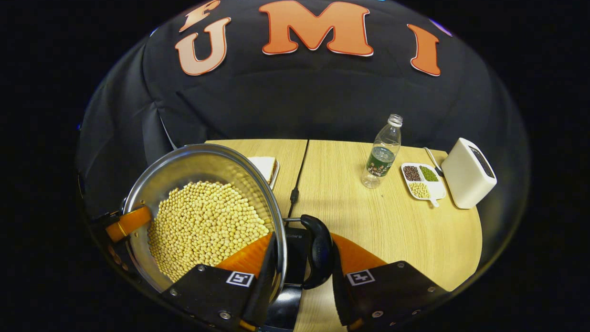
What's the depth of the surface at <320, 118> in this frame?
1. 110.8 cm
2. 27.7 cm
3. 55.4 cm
3
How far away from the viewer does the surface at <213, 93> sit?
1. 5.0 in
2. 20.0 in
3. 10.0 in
2
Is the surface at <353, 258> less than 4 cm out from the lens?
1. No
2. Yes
1
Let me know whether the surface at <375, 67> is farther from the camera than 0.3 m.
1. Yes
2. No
1
